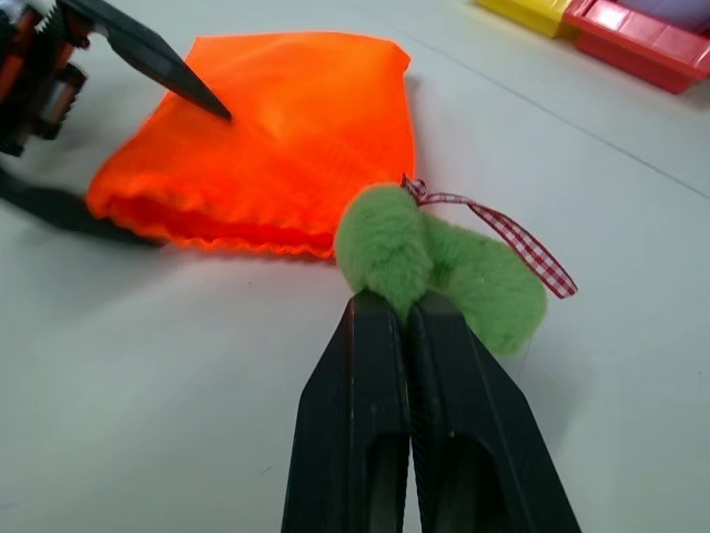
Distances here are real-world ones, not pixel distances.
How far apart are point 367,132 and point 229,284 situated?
10.8cm

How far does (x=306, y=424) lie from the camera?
6.1 cm

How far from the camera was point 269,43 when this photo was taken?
27.7 cm

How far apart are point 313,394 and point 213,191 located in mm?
142

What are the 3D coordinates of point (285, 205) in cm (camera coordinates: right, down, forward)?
(-2.8, -2.7, 19.6)

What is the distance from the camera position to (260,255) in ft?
0.643

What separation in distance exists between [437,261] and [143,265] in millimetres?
135

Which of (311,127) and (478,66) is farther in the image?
(478,66)

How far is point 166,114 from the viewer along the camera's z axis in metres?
0.204

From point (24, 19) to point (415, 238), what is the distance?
0.182 m

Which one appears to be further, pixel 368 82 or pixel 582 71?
pixel 582 71

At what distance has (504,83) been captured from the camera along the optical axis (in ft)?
1.083

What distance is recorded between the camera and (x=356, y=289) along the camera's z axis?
96mm

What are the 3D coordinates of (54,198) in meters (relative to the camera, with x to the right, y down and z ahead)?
(-0.119, -0.028, 0.176)

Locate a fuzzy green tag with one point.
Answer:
(433, 268)

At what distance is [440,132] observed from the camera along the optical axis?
0.271 meters

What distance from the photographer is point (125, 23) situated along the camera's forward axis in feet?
0.582

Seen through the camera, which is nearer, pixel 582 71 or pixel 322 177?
pixel 322 177
